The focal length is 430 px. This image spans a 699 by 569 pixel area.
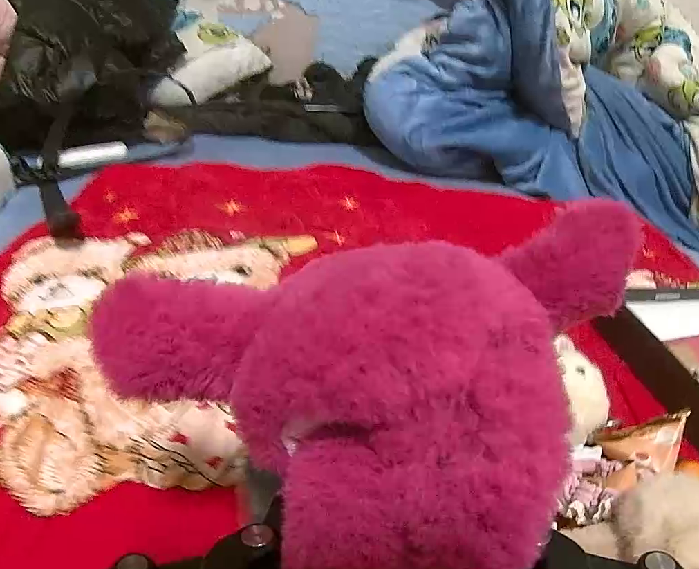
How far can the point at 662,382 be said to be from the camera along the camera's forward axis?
0.26 meters

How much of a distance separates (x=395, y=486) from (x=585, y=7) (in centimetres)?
90.8

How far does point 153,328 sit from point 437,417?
5.7 centimetres

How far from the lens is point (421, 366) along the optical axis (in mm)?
62

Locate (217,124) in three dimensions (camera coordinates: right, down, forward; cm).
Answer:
(-27.2, -33.0, 79.5)

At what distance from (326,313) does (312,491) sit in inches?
1.13

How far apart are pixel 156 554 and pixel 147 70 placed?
0.98 meters

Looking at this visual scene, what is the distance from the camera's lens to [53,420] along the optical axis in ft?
0.60

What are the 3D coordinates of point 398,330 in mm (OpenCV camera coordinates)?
(7, 7, 64)

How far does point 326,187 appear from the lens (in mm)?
525

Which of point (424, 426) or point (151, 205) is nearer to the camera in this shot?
point (424, 426)

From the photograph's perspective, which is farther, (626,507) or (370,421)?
(626,507)

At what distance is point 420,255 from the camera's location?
7.1 cm

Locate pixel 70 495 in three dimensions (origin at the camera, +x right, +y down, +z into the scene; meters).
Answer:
(-0.136, 0.092, 0.150)

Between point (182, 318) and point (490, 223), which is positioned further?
point (490, 223)

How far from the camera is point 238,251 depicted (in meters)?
0.37

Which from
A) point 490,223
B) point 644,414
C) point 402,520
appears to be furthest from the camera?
point 490,223

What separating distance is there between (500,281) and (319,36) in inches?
46.77

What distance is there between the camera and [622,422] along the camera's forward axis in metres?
0.24

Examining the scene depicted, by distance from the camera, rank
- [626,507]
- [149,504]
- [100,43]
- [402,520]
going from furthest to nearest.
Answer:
1. [100,43]
2. [149,504]
3. [626,507]
4. [402,520]

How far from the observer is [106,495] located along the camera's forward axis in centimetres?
15.6

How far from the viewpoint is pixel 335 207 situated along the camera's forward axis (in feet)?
1.60

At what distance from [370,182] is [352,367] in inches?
20.50
